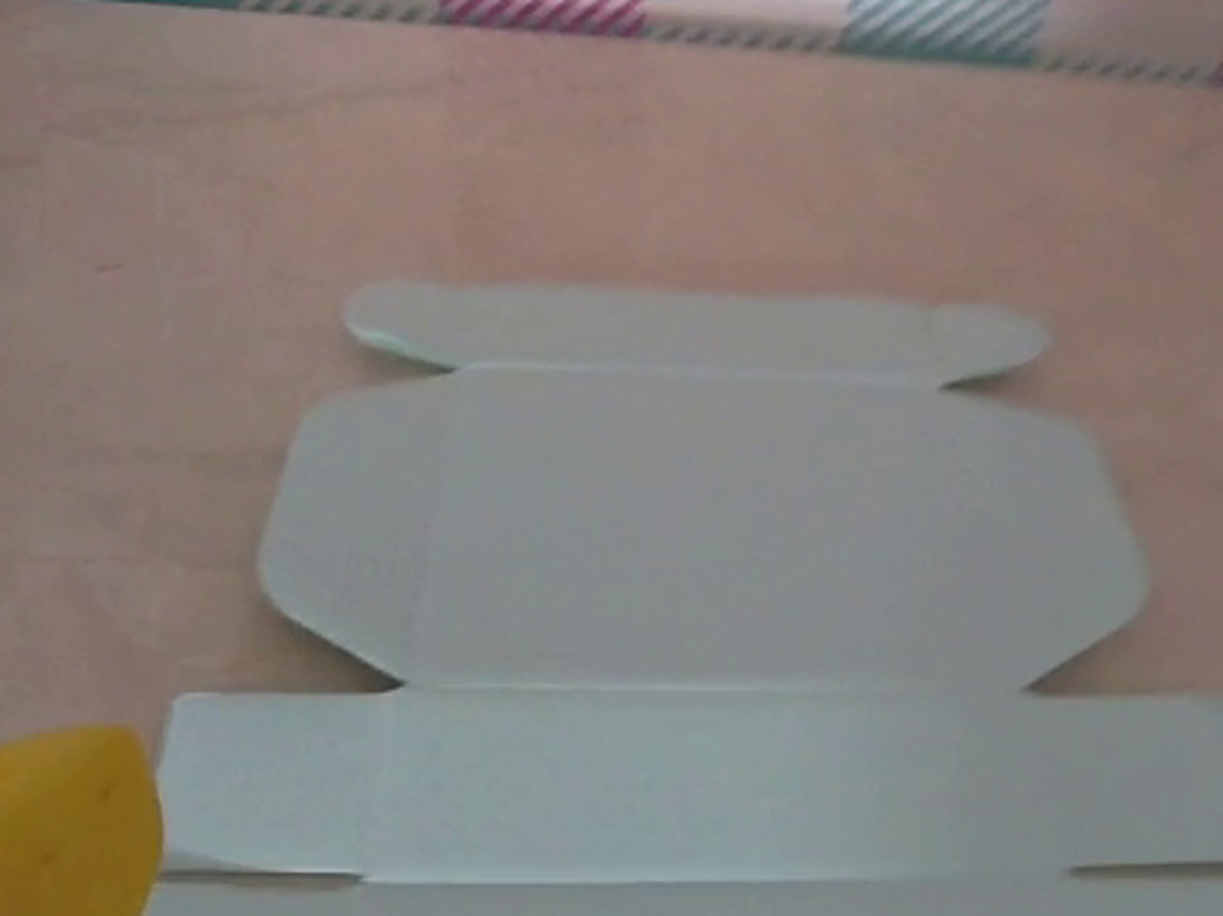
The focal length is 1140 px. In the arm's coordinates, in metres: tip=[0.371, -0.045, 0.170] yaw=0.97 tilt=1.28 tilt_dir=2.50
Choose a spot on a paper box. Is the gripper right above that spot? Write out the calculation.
Paper box: at (705, 584)
Where the gripper would land: below the picture
Error right in the picture ≈ 0.016 m
Error up in the picture ≈ 0.127 m
Picture right, in the arm's axes = (cos(yaw), sin(yaw)) = (cos(0.97), sin(0.97)) = (0.565, 0.825)
Picture up, in the arm's axes = (-sin(yaw), cos(yaw)) = (-0.825, 0.565)
Move = error right × picture right + error up × picture up = 0.016 × (0.565, 0.825) + 0.127 × (-0.825, 0.565) = (-0.096, 0.085) m
Goal = tip + move = (0.371, -0.045) + (-0.096, 0.085) = (0.275, 0.040) m
Distance to move = √((-0.096)² + 0.085²) = 0.128 m
Lined up (within 0.02 m)? 0.128 ≥ 0.02, so no
